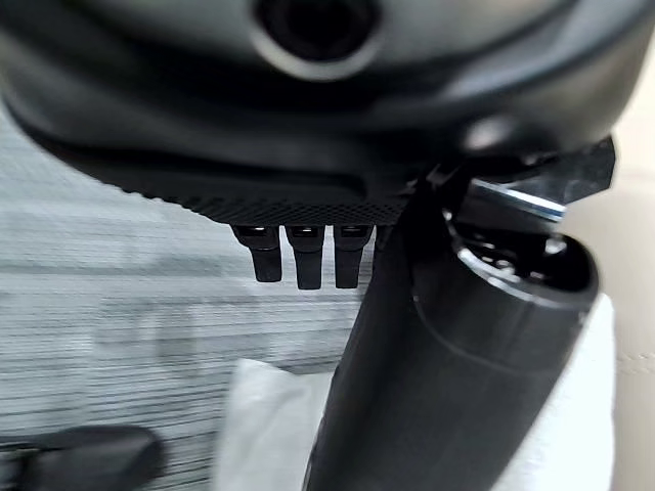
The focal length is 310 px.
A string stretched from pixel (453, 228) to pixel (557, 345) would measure 3.1 centimeters.
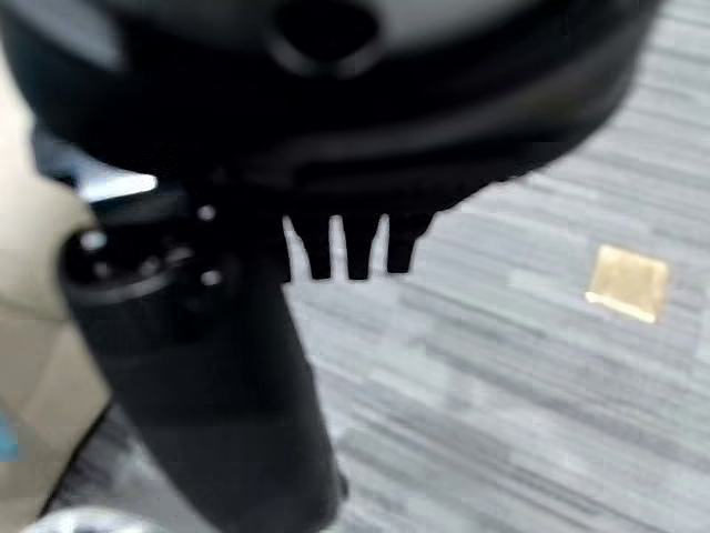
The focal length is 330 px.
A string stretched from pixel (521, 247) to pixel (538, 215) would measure 7.5 centimeters.
